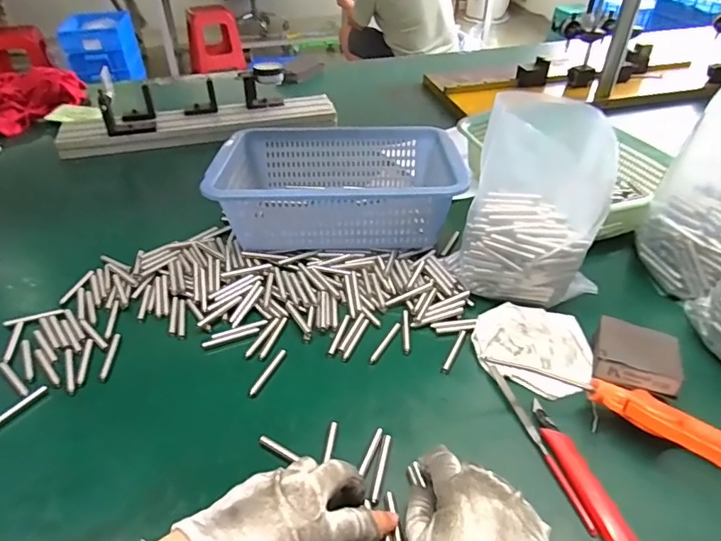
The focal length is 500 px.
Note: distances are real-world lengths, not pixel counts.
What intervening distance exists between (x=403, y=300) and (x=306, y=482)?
10.13 inches

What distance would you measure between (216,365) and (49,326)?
19.8cm

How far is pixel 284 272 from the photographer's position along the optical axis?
60.3 cm

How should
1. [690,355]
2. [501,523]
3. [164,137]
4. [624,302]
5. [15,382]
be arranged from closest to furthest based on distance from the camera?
1. [501,523]
2. [15,382]
3. [690,355]
4. [624,302]
5. [164,137]

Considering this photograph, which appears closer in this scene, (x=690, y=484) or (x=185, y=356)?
(x=690, y=484)

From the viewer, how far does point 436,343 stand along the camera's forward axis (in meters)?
0.520

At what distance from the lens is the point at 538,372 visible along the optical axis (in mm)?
478

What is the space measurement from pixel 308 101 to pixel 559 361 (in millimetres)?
722

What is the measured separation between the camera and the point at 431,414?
44.9cm

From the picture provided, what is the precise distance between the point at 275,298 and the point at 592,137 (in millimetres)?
366

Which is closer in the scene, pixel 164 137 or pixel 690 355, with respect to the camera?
pixel 690 355

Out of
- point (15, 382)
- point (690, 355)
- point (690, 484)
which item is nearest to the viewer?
point (690, 484)

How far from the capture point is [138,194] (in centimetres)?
96.4

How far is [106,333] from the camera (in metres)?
0.544

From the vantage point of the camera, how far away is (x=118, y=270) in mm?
616

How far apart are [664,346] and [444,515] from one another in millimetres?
282

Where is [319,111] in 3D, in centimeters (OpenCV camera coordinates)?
(-8.0, -31.0, 98.7)

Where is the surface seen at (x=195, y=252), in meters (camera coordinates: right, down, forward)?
(-0.210, -0.023, 0.641)

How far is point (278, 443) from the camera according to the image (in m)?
0.429

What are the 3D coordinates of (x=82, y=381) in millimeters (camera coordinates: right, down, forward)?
(-269, 108, 489)

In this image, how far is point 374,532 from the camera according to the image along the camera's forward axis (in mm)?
344

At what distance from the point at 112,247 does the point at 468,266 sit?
70.8cm

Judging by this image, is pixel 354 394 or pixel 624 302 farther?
pixel 624 302
